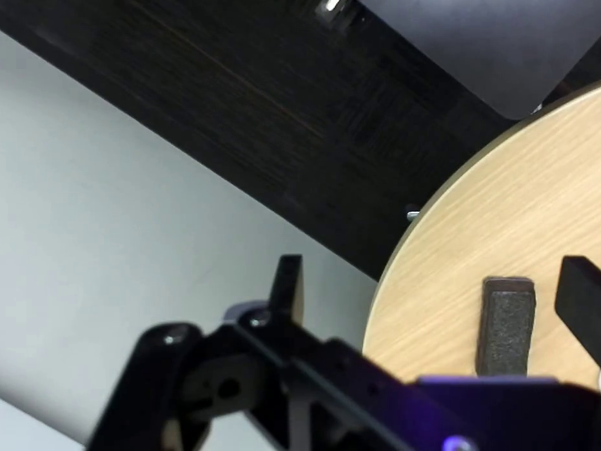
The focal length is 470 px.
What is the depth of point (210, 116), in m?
1.246
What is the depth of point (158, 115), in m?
1.254
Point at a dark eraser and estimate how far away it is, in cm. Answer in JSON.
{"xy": [505, 328], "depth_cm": 49.5}
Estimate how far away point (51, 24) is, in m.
1.205
